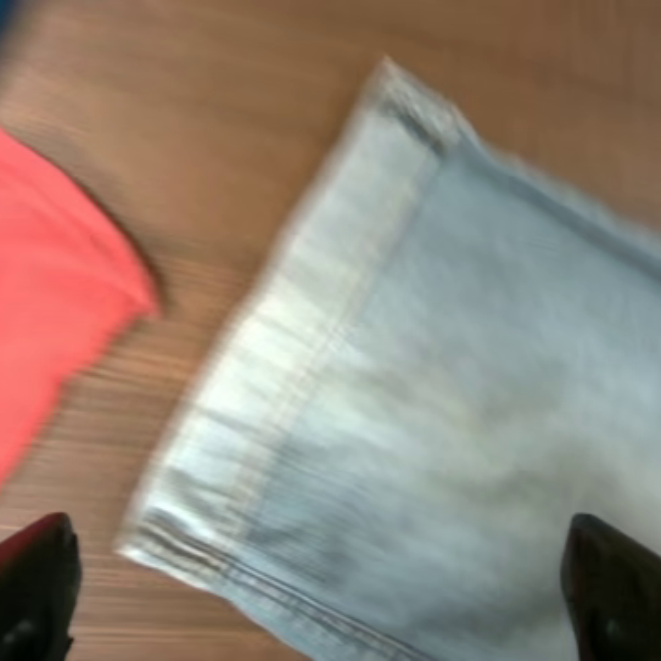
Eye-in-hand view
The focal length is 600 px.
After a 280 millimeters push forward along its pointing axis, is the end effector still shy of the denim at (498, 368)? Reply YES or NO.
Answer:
NO.
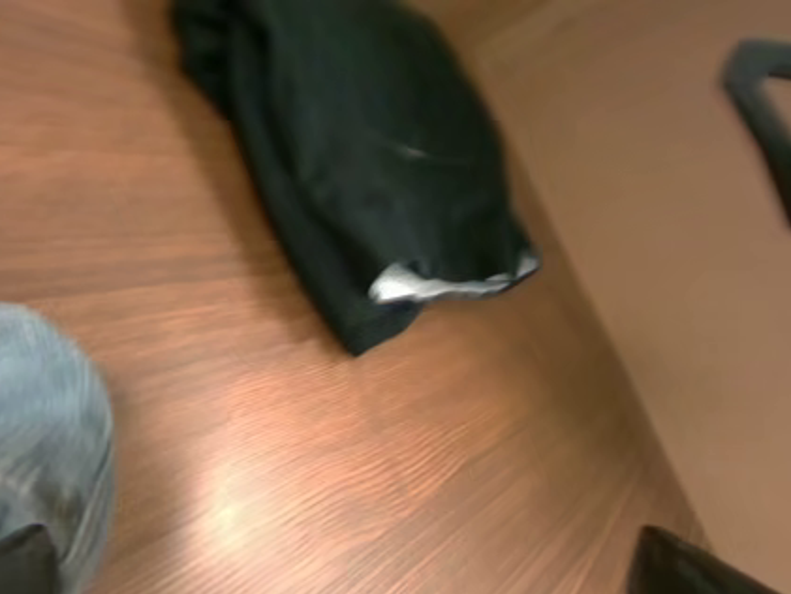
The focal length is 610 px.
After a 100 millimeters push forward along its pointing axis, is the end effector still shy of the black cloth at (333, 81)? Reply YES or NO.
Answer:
YES.
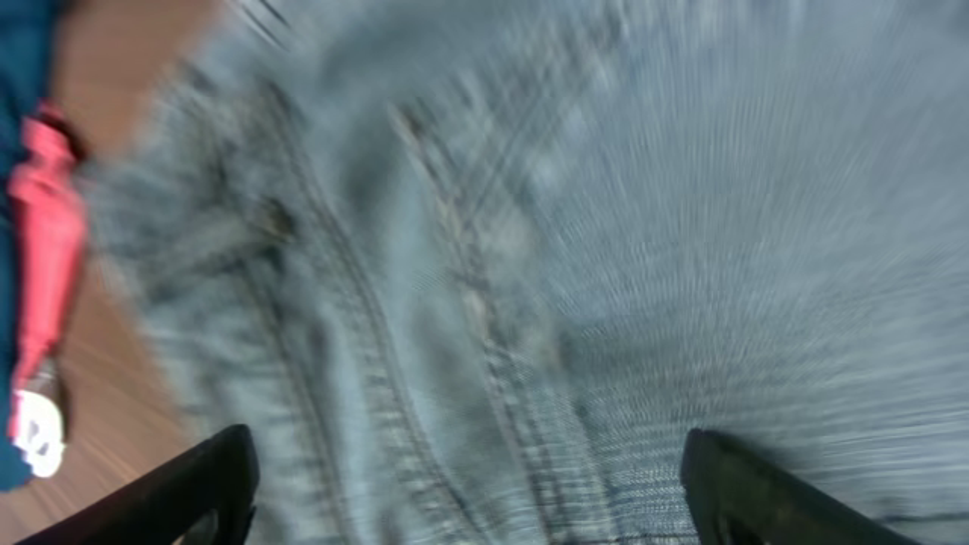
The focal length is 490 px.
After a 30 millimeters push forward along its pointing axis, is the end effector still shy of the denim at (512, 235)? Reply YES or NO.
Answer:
YES.
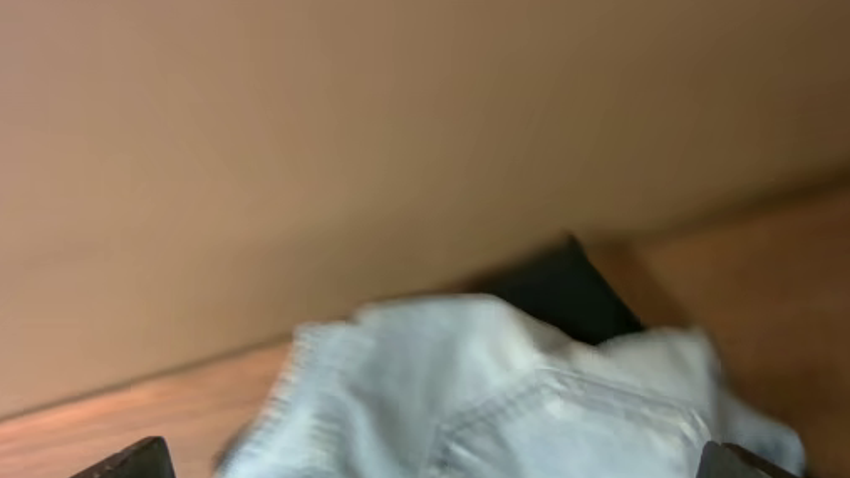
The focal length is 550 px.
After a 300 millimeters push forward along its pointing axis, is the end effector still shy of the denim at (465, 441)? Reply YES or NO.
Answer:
NO.
